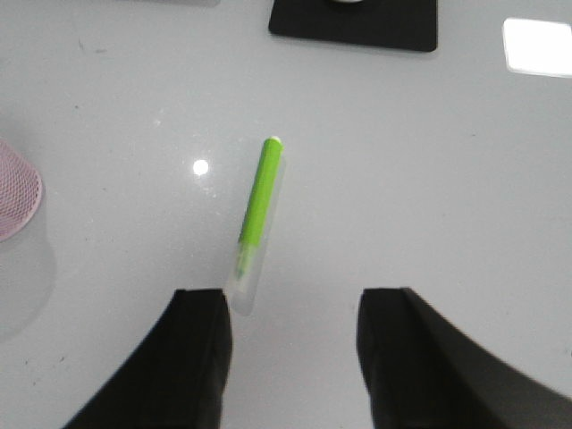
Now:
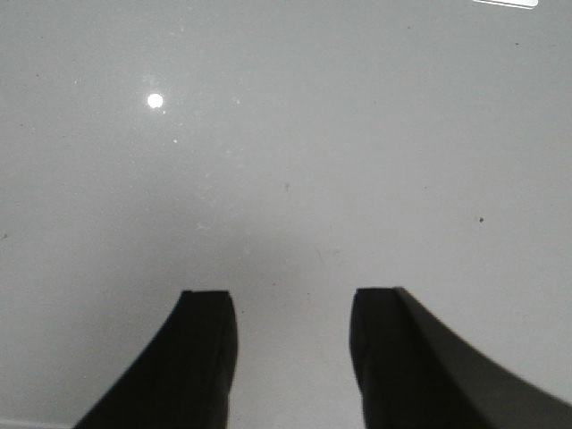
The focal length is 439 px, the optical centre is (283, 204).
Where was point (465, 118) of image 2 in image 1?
[543, 230]
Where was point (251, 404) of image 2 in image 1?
out of view
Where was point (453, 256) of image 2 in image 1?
hidden
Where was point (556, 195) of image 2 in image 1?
out of view
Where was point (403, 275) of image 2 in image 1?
hidden
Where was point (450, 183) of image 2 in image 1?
[533, 306]
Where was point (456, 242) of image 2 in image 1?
[545, 377]
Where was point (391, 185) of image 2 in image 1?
[467, 307]
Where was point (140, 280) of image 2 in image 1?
hidden
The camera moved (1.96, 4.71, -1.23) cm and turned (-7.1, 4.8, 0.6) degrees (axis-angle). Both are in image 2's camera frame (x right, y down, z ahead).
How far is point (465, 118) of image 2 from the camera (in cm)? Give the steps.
Same point in image 1: (543, 230)
Lens distortion: small
With the camera's turn undone = (543, 230) rotated by (7.1, -4.8, -0.6) degrees = (496, 173)
Parallax in y = 173 − 118 = 55 px
Pixels from centre = 173 − 204 = -31 px
Depth = (focal length × move down − pixels from centre × move ahead) / parallax = (439 × 4.71 − (-31) × (-1.23)) / 55 = (2067.69 − 38.13) / 55 = 2029.56 / 55 = 36.9 cm
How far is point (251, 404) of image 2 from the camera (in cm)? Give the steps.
Same point in image 1: out of view, so can't triangulate
Depth by eye ≈ 28.8 cm
